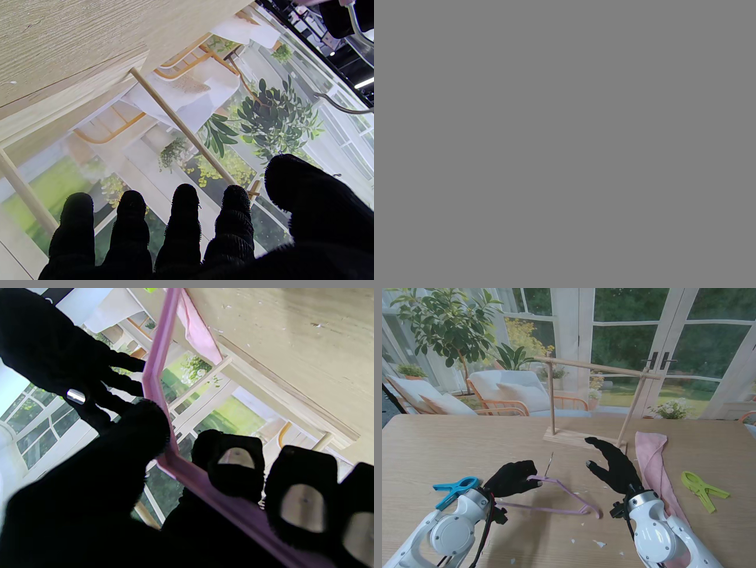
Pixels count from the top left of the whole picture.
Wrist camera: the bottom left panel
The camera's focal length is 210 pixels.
Give an estimate of the distance between the spot at 9,395 and the spot at 333,432.
a: 1823 millimeters b: 856 millimeters c: 2660 millimeters d: 1249 millimeters
=> d
Tell me the depth offset from the spot at 31,355 to the spot at 308,386.
a: 60 millimeters b: 110 millimeters c: 200 millimeters
=> a
What's the distance from my viewpoint to the spot at 236,414?
a: 652 millimeters b: 1234 millimeters c: 2335 millimeters
=> a
How far off is the spot at 333,432 from whoever took this picture?
a: 322 millimeters b: 697 millimeters
=> a
Give an estimate of the distance between the spot at 236,414 and the spot at 24,415.
a: 950 millimeters b: 1964 millimeters c: 4058 millimeters
=> a
how far apart the spot at 308,386 and the spot at 31,355
a: 199 millimeters b: 333 millimeters
=> b
Which is closer to where the photo was taken from, the spot at 8,345 or the spot at 24,415?
a: the spot at 24,415 b: the spot at 8,345
=> b
